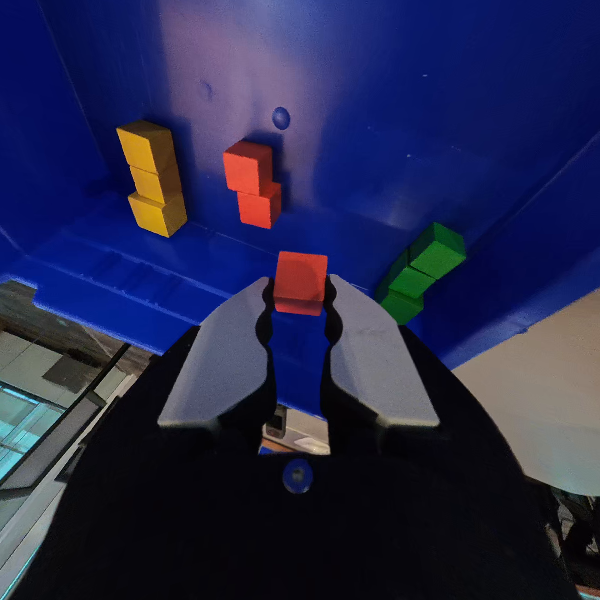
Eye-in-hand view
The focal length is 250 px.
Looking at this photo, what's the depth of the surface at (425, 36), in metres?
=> The surface at (425, 36) sits about 0.095m away.
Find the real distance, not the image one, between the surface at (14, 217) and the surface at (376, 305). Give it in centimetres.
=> About 21.4cm apart.
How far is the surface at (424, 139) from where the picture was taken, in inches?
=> It's 4.6in away.
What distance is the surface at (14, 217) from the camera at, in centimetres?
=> It's about 15.1cm away.
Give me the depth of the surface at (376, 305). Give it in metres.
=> The depth is 0.103m.
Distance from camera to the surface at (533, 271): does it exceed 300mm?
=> no
